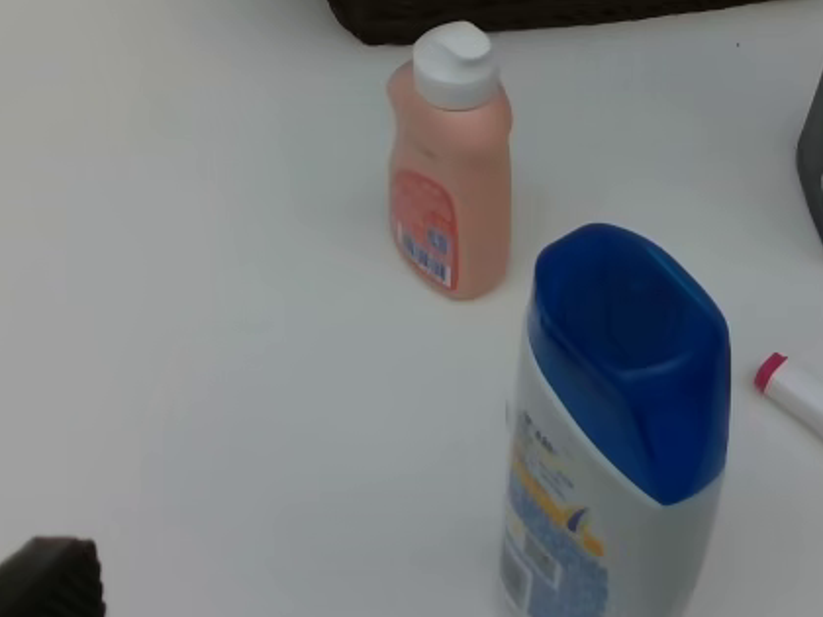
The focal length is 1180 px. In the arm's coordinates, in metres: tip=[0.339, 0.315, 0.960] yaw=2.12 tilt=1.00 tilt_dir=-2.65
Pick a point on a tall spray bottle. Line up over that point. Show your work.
Tall spray bottle: pixel (610, 451)
Spot straight below the gripper: below the picture
Gap right in the picture ≈ 0.042 m
Gap up in the picture ≈ 0.072 m
Picture right, in the arm's axes = (cos(yaw), sin(yaw)) = (cos(2.12), sin(2.12)) = (-0.522, 0.853)
Picture up, in the arm's axes = (-sin(yaw), cos(yaw)) = (-0.853, -0.522)
Move = gap right × picture right + gap up × picture up = 0.042 × (-0.522, 0.853) + 0.072 × (-0.853, -0.522) = (-0.083, -0.002) m
Target = tip + move = (0.339, 0.315) + (-0.083, -0.002) = (0.256, 0.313) m
Length of the move = √((-0.083)² + (-0.002)²) = 0.083 m
Lined up already (within 0.02 m)? 0.083 ≥ 0.02, so no
